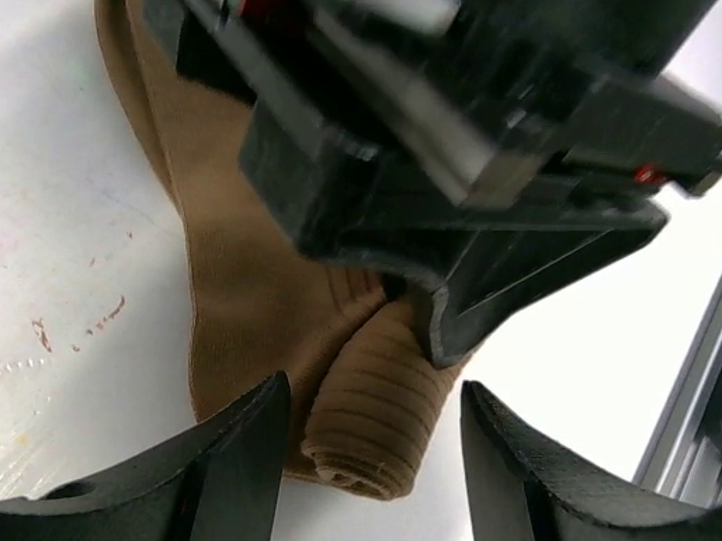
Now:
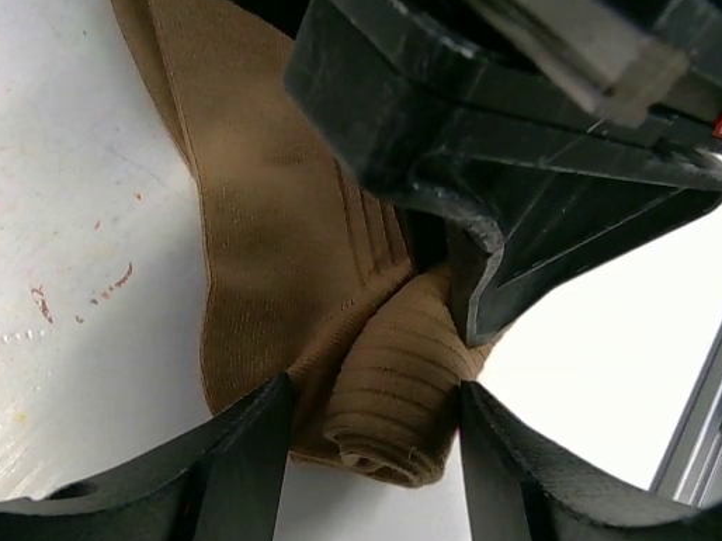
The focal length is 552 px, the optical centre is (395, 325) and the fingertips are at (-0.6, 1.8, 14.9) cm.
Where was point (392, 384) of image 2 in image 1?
[363, 405]
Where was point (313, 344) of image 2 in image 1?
[294, 367]
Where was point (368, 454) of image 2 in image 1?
[342, 470]
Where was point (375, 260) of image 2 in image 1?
[351, 288]
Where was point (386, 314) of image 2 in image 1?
[360, 339]
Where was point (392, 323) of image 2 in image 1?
[364, 348]
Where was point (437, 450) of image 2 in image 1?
[405, 465]
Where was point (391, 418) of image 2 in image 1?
[363, 436]
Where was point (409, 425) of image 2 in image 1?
[379, 443]
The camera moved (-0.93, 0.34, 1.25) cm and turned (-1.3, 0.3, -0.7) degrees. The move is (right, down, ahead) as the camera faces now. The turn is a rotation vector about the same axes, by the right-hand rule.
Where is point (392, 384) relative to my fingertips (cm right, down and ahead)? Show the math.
Same point in image 1: (363, 405)
Lens distortion: small
With the camera's turn undone = (363, 405) rotated by (1.3, -0.3, 0.7) degrees = (359, 392)
Shift in x = 359 - 392 = -33 px
Pixels from centre = 359 - 395 = -36 px
Depth = (focal length * move right - pixels from centre * move ahead) / shift = (552 * (-0.93) - (-36) * 1.25) / (-33) = (-513.36 - (-45)) / (-33) = -468.36 / (-33) = 14.2 cm
Right of the camera = (x - centre x) * depth / focal length = (392 - 395) * 14.2 / 552 = -0.1 cm
Down from the camera = (y - centre y) * depth / focal length = (384 - 325) * 14.2 / 552 = 1.5 cm
From the fingertips = (right, down, depth) - fingertips = (-0.1, 1.5, 14.2) - (-0.6, 1.8, 14.9) = (0.5, -0.3, -0.7) cm
Would closing now pinch that exact spot? yes
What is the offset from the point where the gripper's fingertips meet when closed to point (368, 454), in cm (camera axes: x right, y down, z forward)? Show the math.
Same point in image 1: (342, 470)
Lens distortion: small
With the camera's turn undone = (342, 470) rotated by (1.3, -0.3, 0.7) degrees = (338, 456)
Shift in x = 338 - 368 = -30 px
Pixels from centre = 338 - 395 = -57 px
Depth = (focal length * move right - pixels from centre * move ahead) / shift = (552 * (-0.93) - (-57) * 1.25) / (-30) = (-513.36 - (-71.25)) / (-30) = -442.11 / (-30) = 14.7 cm
Right of the camera = (x - centre x) * depth / focal length = (368 - 395) * 14.7 / 552 = -0.7 cm
Down from the camera = (y - centre y) * depth / focal length = (454 - 325) * 14.7 / 552 = 3.4 cm
From the fingertips = (right, down, depth) - fingertips = (-0.7, 3.4, 14.7) - (-0.6, 1.8, 14.9) = (-0.1, 1.6, -0.2) cm
Would closing now pinch that exact spot? yes
